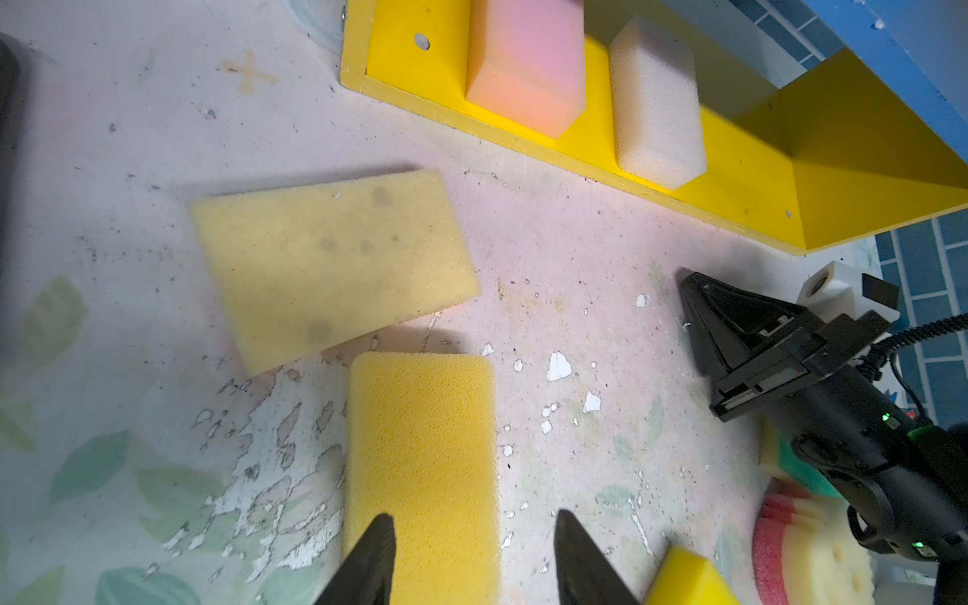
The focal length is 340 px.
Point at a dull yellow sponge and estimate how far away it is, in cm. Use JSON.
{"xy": [421, 473], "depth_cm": 15.3}
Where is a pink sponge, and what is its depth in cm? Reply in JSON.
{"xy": [526, 53], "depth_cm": 19.6}
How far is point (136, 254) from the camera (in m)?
0.14
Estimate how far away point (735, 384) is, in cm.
24.3
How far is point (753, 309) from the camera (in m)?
0.25
